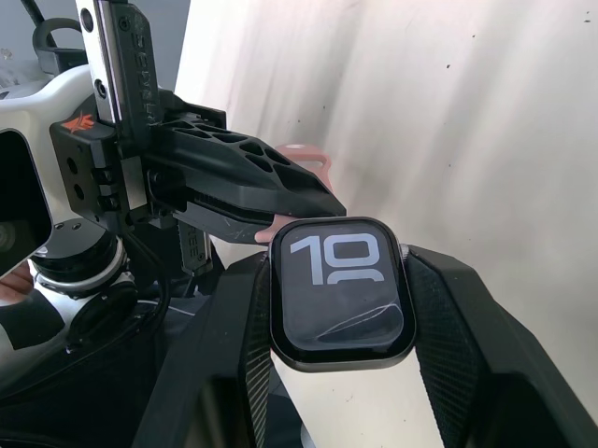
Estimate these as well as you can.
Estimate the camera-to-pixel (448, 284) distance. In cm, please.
Maybe 7.4 centimeters.
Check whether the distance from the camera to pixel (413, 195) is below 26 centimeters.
Yes
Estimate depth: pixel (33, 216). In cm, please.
That's 12.4 centimeters.
